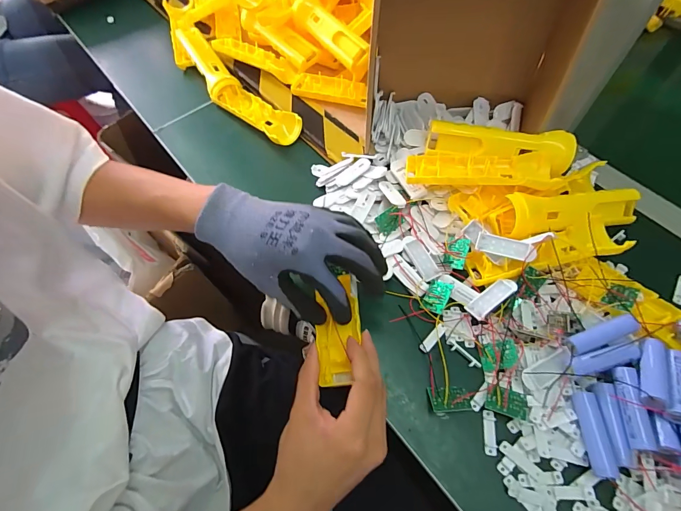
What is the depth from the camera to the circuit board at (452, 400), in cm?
32.7
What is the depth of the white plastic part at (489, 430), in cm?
32.0
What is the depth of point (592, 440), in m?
0.30
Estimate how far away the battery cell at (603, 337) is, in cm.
33.3
